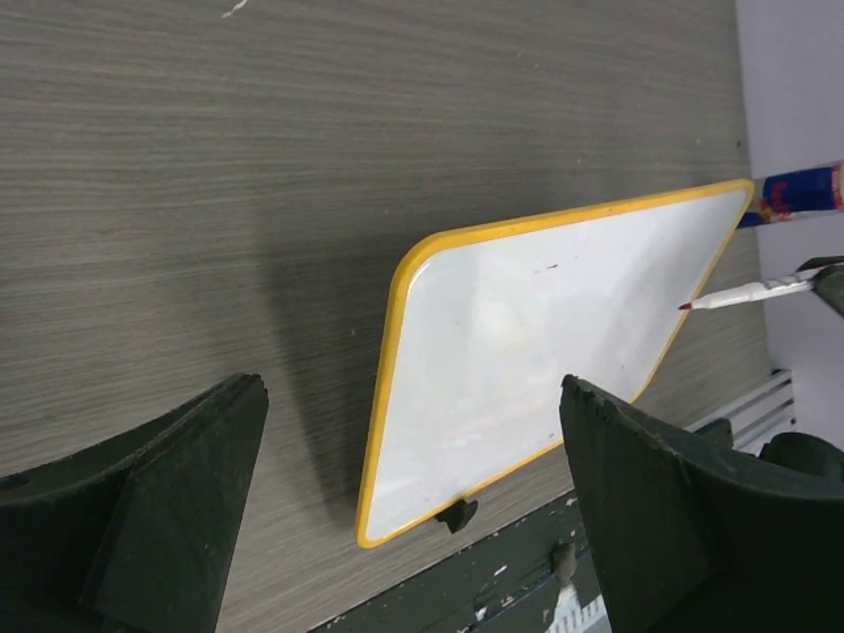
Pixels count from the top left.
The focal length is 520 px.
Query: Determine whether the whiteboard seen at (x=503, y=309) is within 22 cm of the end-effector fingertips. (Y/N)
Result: Y
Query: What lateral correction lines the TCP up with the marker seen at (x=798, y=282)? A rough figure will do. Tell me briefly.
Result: About 20 cm to the right, I think.
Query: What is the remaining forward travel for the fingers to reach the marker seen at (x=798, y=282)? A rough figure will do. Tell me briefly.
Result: 11 cm along the approach axis.
